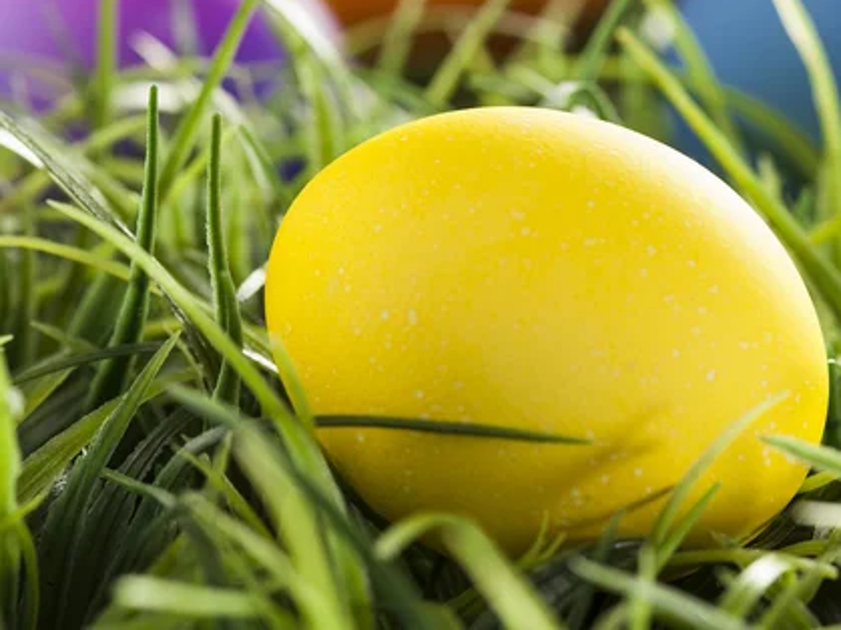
Question: Now find how far the spot at pixel column 583, row 454 is from the blade of grass at column 137, row 279.
1. 25 mm
2. 6 mm
3. 50 mm
4. 13 mm
Answer: 3. 50 mm

Question: Find the distance between the blade of grass at column 137, row 279 and the camera.
1. 468 mm
2. 106 mm
3. 222 mm
Answer: 3. 222 mm

Question: So is the yellow egg at column 544, row 324 further from the camera than 300 mm, would you say?
1. No
2. Yes
Answer: 1. No

Question: Can you estimate how far the yellow egg at column 544, row 324 is from the spot at pixel column 683, row 231? Report lengths in mm.
Answer: 16 mm.

Question: Depth of the spot at pixel column 617, row 486 from the viewer?
1. 97 mm
2. 888 mm
3. 203 mm
4. 424 mm
Answer: 3. 203 mm

Question: Give the depth of the spot at pixel column 583, row 454 relative to the camera.
1. 125 mm
2. 201 mm
Answer: 2. 201 mm

Question: Tell me how far it is between the spot at pixel column 356, row 324 and the spot at pixel column 617, row 486.
1. 27 mm
2. 13 mm
Answer: 1. 27 mm

